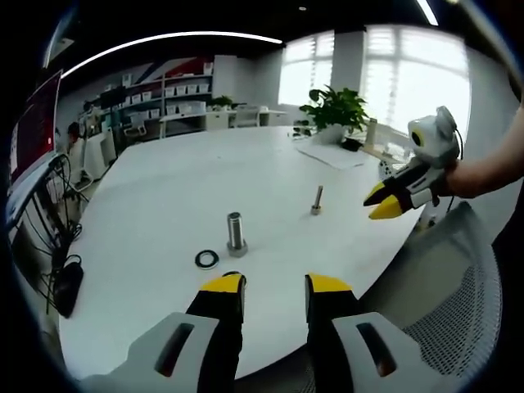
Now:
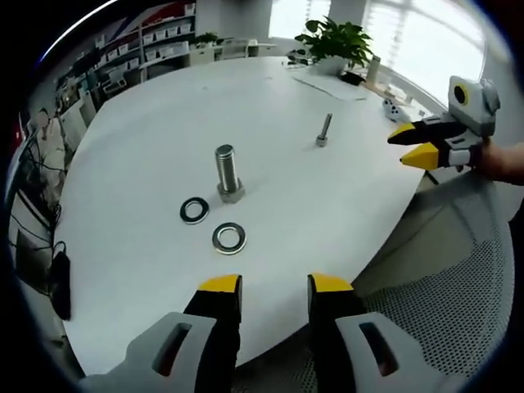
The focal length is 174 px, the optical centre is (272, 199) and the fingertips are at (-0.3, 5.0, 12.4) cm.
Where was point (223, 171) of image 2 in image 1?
[233, 232]
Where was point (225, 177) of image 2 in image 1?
[234, 236]
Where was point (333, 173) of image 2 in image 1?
[324, 236]
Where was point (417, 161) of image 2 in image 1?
[384, 214]
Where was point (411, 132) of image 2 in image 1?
[381, 190]
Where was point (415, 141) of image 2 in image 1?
[383, 197]
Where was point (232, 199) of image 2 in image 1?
[238, 254]
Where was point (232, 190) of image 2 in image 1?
[239, 247]
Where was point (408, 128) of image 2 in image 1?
[380, 187]
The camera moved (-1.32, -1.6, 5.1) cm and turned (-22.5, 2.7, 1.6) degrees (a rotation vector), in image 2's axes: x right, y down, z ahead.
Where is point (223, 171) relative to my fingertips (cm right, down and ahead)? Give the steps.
In image 1: (233, 232)
Lens distortion: small
With the camera's turn undone = (233, 232) rotated by (22.5, -2.7, -1.6) degrees = (224, 164)
Parallax in y = 164 - 171 = -7 px, too small to triangulate
Depth by eye: about 16.7 cm
Right of the camera = (x - centre x) * depth / focal length = (223 - 272) * 16.7 / 174 = -4.7 cm
Down from the camera = (y - centre y) * depth / focal length = (171 - 199) * 16.7 / 174 = -2.7 cm
From the fingertips = (right, down, depth) - fingertips = (-4.7, -2.7, 16.7) - (-0.3, 5.0, 12.4) = (-4.4, -7.7, 4.3) cm
Between the fingers? no
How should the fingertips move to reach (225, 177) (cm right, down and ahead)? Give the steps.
In image 1: (234, 236)
Lens distortion: small
With the camera's turn undone = (234, 236) rotated by (22.5, -2.7, -1.6) degrees = (226, 168)
Parallax in y = 168 - 177 = -9 px, too small to triangulate
Depth by eye: about 17.4 cm
Right of the camera = (x - centre x) * depth / focal length = (225 - 272) * 17.4 / 174 = -4.7 cm
Down from the camera = (y - centre y) * depth / focal length = (177 - 199) * 17.4 / 174 = -2.2 cm
From the fingertips = (right, down, depth) - fingertips = (-4.7, -2.2, 17.4) - (-0.3, 5.0, 12.4) = (-4.4, -7.2, 5.0) cm
Between the fingers? no
